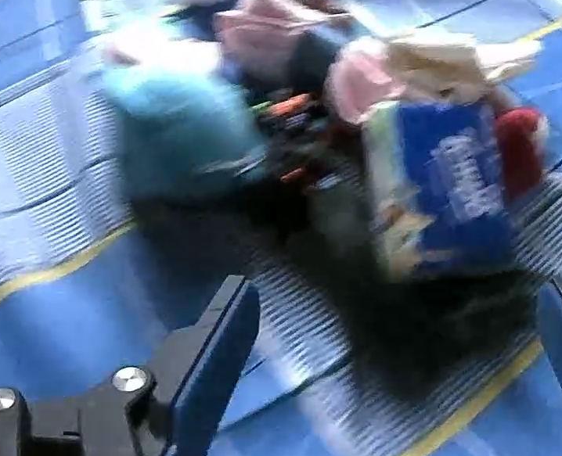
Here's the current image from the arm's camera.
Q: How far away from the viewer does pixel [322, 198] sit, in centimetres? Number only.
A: 20.6
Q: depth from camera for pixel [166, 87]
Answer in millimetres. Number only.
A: 194
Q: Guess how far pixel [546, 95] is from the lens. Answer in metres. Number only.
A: 0.267
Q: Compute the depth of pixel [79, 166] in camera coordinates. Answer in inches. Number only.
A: 10.0
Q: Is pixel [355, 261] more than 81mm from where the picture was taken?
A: Yes.
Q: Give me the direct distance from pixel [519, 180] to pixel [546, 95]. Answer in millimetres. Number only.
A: 100
